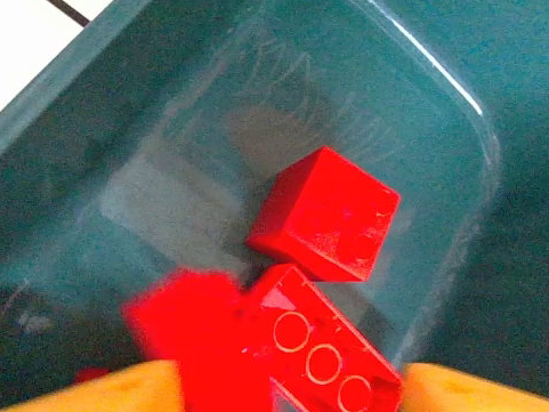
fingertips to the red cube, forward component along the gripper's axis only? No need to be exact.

6 cm.

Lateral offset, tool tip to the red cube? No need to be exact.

Right 1 cm.

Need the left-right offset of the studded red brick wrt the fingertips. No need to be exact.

Right 1 cm.

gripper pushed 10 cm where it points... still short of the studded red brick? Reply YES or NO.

NO.

